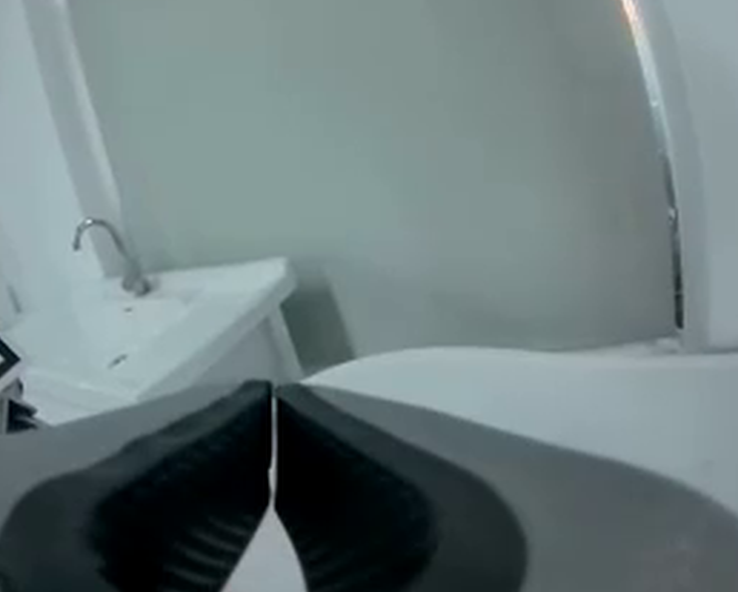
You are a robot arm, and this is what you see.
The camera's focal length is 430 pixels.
Report the depth value at pixel (213, 318).
(1) 101.1 inches (2) 35.7 inches (3) 50.5 inches (4) 71.5 inches
Answer:
(2) 35.7 inches
Camera-wise, pixel (416, 175) or pixel (87, 364), which is closer?
(1) pixel (87, 364) (2) pixel (416, 175)
Answer:
(2) pixel (416, 175)
Next: depth of pixel (170, 198) minus depth of pixel (427, 390).
(1) 30.1 inches (2) 16.3 inches
Answer:
(2) 16.3 inches
How far from the camera would you say pixel (95, 98) is?
(1) 200.4 inches (2) 407.8 inches (3) 48.4 inches (4) 98.5 inches
Answer:
(3) 48.4 inches
Would you say pixel (112, 58) lies more than 90 inches from where the camera is?
(1) Yes (2) No
Answer:
(2) No
